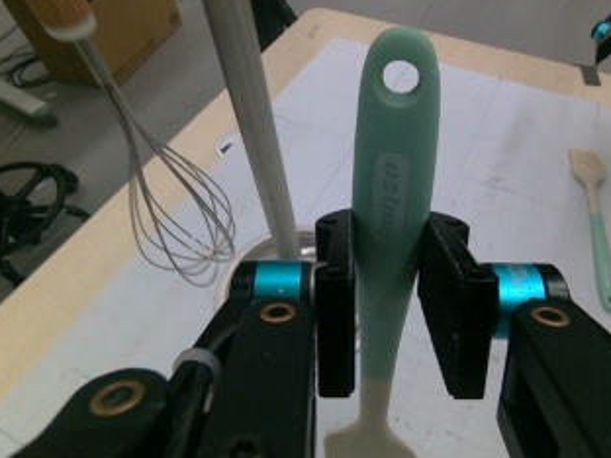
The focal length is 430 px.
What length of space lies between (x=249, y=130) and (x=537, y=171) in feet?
1.185

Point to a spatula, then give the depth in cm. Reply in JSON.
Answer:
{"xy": [392, 188], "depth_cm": 9.0}

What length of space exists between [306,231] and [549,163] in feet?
0.930

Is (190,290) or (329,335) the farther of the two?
(190,290)

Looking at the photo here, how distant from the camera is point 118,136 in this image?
150.3cm

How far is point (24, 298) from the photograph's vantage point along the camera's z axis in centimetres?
42.2

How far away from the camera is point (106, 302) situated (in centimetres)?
40.1

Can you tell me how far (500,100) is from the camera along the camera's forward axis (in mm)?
518

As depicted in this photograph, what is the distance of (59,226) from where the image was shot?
1.284m

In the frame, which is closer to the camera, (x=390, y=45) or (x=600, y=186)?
(x=390, y=45)

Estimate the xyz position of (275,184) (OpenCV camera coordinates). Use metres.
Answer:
(-0.018, -0.027, 0.259)

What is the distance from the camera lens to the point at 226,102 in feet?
1.923

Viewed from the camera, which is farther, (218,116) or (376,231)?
(218,116)

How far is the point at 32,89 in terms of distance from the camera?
170.5 cm

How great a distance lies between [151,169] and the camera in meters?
0.512

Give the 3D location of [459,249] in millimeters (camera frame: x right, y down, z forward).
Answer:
(30, 4, 81)

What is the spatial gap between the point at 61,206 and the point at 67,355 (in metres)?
0.904

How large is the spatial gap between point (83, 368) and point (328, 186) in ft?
0.909
